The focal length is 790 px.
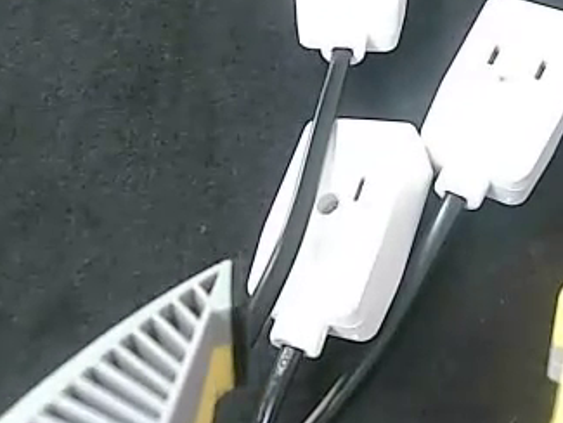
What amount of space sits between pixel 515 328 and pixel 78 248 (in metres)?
0.11

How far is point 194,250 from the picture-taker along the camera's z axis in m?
0.20

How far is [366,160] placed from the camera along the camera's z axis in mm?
178

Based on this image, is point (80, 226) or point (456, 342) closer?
point (456, 342)

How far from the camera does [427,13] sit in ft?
0.73

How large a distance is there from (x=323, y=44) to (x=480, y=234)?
2.47 inches

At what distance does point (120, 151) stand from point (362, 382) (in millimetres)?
89

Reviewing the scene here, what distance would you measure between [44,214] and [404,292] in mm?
97

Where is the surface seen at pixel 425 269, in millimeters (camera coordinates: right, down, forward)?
(32, 13, 180)

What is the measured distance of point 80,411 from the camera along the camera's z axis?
0.310 ft

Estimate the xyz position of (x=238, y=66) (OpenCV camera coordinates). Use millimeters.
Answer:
(-12, -41, 222)

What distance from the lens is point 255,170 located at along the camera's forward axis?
0.21 m

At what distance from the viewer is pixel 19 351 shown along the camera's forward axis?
0.19 m

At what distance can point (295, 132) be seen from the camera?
0.21m

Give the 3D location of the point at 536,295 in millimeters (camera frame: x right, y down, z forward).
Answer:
(58, 19, 182)

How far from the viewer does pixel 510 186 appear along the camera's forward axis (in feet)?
0.60

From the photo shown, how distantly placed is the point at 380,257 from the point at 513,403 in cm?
4.2

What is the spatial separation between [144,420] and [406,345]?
9.7 centimetres

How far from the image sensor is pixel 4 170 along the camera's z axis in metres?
0.22

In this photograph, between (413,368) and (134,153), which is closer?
(413,368)

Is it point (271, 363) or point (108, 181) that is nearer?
point (271, 363)
